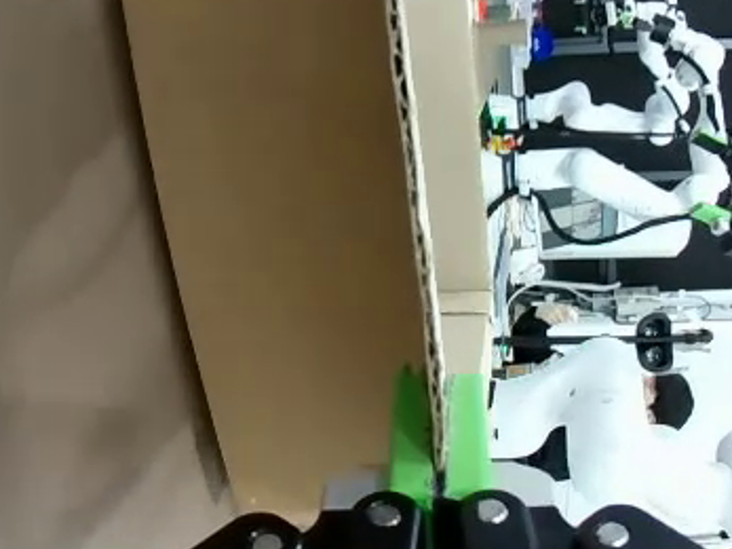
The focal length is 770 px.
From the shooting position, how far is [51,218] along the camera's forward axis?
0.739ft

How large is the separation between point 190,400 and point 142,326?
0.152ft

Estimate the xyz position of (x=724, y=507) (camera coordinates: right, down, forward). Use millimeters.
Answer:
(540, 365, 1047)

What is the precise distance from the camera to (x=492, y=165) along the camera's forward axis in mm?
2053

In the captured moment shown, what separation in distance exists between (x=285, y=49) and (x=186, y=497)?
18.5 cm

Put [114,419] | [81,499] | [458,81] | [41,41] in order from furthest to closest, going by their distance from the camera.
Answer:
[458,81], [114,419], [81,499], [41,41]

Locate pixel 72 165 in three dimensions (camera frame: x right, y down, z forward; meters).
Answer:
(-0.096, -0.034, 0.235)

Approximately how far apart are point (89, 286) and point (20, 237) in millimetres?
38

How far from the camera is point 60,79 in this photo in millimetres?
226

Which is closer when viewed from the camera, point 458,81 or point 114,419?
point 114,419

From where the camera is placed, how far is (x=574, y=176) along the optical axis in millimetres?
2071

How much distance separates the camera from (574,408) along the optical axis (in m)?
1.00

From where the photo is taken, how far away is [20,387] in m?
0.21

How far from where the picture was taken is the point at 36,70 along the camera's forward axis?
0.705 feet

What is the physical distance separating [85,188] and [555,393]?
0.87 meters

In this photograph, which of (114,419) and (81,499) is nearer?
(81,499)

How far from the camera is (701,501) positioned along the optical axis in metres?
1.04

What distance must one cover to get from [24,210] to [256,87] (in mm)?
79

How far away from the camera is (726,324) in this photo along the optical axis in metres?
4.80

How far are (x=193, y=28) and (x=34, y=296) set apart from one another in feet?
0.31

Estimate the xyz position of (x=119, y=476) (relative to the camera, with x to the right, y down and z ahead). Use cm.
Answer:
(-8.8, 7.3, 25.9)

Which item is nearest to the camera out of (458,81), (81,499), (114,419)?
(81,499)

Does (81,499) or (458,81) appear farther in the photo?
(458,81)
